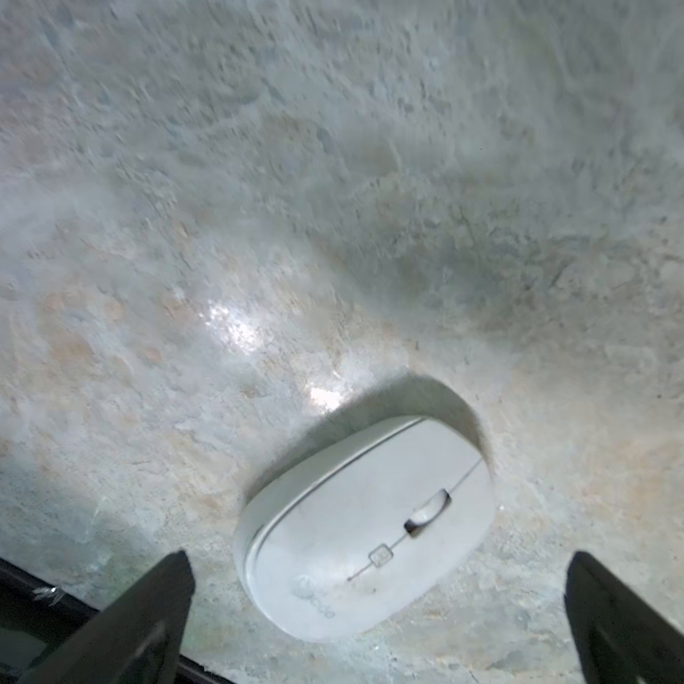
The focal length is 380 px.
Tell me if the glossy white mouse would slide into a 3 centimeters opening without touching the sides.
No.

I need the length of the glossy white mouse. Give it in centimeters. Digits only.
8.7

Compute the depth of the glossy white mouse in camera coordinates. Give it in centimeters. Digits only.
12.0

